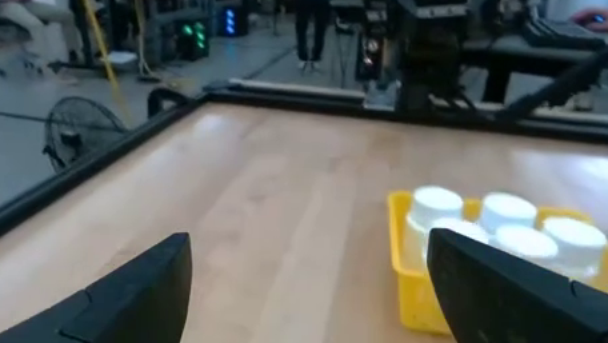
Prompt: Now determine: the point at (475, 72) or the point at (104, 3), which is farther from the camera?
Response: It's the point at (104, 3).

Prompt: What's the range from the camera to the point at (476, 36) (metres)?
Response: 0.498 m, roughly.

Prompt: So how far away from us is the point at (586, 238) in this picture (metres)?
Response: It's about 0.299 m away.

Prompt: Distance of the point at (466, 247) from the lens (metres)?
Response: The depth is 0.094 m.

